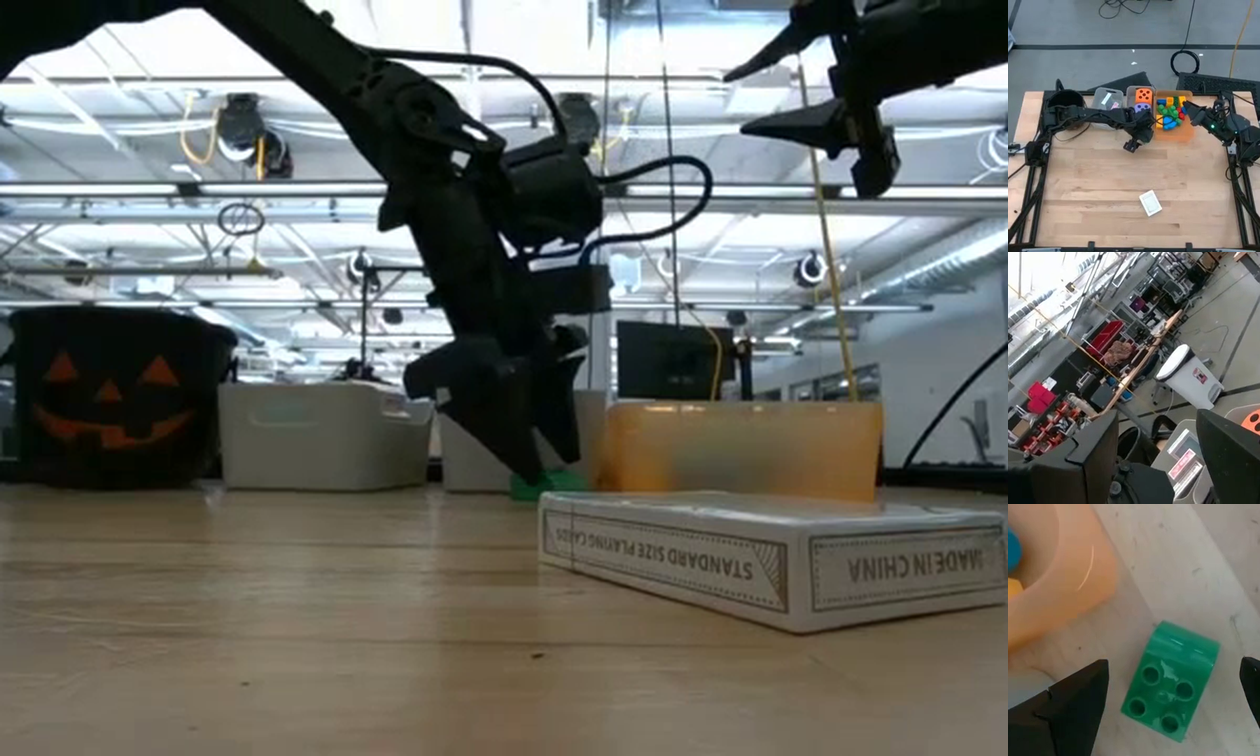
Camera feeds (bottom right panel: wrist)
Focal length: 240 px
Query: Please tell me the depth of the green four-stud block at <1170, 682> as seen from the camera. Reply in plain English.
Result: Close to 0.102 metres.
Query: L/R offset to the green four-stud block at <1170, 682> from the tips? Reply in plain English.
Result: Should be 0.002 metres to the left.
